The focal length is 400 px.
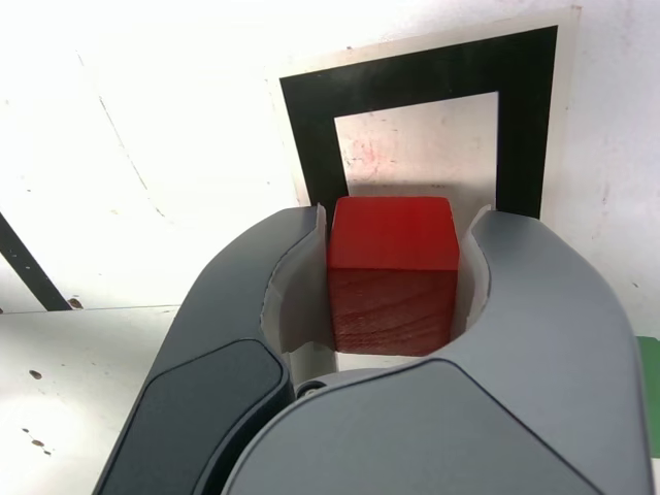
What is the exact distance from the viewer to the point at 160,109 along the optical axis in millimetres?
169

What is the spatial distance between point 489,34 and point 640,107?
0.06 metres

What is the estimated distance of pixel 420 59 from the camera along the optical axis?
144mm

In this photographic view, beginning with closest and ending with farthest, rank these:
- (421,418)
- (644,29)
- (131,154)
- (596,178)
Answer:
(421,418), (644,29), (596,178), (131,154)

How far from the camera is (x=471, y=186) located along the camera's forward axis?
168mm

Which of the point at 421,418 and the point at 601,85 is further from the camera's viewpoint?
the point at 601,85

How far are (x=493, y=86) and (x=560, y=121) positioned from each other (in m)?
0.03

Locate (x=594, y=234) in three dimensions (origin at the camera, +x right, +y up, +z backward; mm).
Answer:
(115, 6, -172)

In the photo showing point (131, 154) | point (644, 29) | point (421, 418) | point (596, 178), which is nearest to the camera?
point (421, 418)

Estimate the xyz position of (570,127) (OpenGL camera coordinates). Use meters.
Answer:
(0.091, 0.045, -0.149)

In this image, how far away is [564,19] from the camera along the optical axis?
131mm

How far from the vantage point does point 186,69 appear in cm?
15.8

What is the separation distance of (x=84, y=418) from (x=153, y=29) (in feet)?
1.04

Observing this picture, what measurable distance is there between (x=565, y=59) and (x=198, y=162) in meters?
0.15

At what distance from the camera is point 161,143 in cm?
17.8

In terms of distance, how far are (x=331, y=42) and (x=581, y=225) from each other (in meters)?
0.13

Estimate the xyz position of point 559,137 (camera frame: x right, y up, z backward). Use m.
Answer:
(0.089, 0.042, -0.152)

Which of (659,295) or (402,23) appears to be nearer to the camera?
(402,23)

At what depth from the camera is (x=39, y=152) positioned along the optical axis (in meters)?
0.19

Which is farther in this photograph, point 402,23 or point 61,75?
point 61,75

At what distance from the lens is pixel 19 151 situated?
191mm

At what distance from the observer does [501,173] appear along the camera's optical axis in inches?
6.41

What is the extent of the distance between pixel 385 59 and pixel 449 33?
2.3 cm
